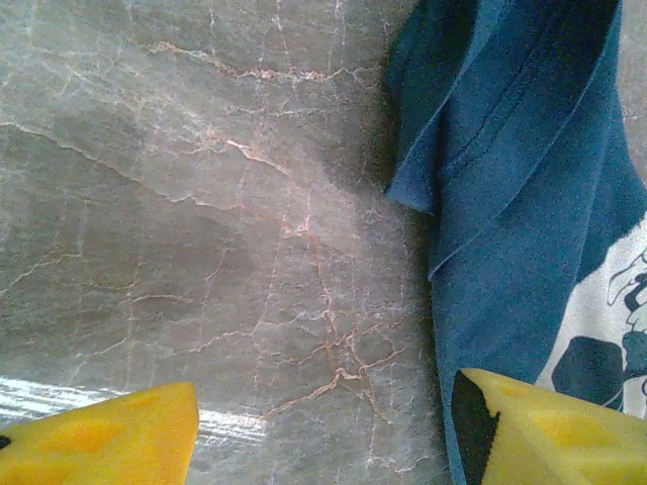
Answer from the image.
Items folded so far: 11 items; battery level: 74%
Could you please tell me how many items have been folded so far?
11 items
Where along the depth axis is pixel (315, 122), counting from the camera (centimeters)? Roughly is fine.
It's about 14 cm away.
how far pixel (411, 368) from pixel (49, 305)
Use centimeters. Roughly is fine.
That's roughly 15 cm.
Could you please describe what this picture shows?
A blue piece of fabric with a black-and-white printed area lies on a grey, veined, marble-like surface, with two yellow gripper fingers at the bottom of the view.
Please determine how far apart pixel (548, 45) and the point seen at (182, 232) are. Use centimeters. Roughly is fine.
Approximately 13 cm.
What depth does the camera see the point seen at (182, 232) at (centimeters)? Roughly is fine.
Somewhere near 12 cm.
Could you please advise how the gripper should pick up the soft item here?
Gently pinch a raised fold.
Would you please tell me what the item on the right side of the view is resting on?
The blue fabric is lying on the grey veined surface.
